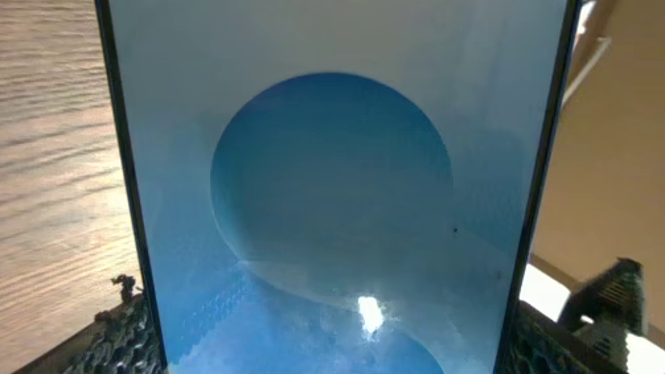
1. Give an estimate of the distance between the phone at pixel <331, 171> and point <398, 160>. I need it in cm.
Best guess: 1.3 cm.
2. Between point <398, 160> and point <8, 202>, which is at greater depth?
Point <8, 202>, I'd say.
3. How far is point <189, 48> away from point <407, 280> in cm?
roughly 6.0 cm
4. Along the viewing direction, how far away is the phone at pixel <331, 171> in cm?
The depth is 8.0 cm.
5. Farther one, point <229, 344> or point <275, 9>?
I think point <229, 344>.
6. What's the straight distance from point <275, 9> over to point <418, 245> in cm?
About 5.1 cm, straight-line.
